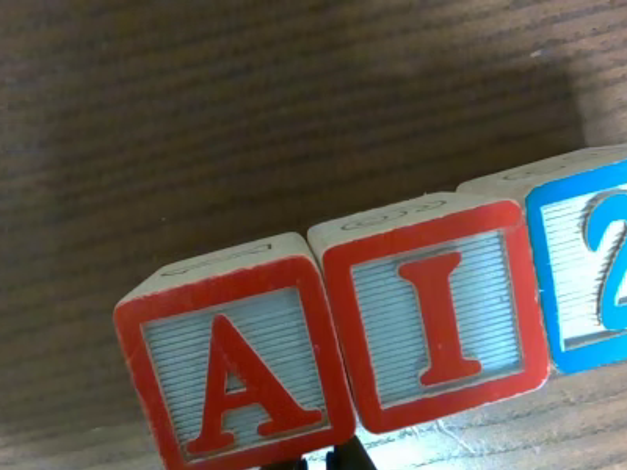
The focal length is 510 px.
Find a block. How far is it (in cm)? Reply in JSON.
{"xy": [226, 336], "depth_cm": 7.2}
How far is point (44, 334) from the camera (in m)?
0.100
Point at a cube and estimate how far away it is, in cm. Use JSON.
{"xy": [624, 212], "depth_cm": 7.4}
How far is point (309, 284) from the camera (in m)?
0.072
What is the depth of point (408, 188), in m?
0.100
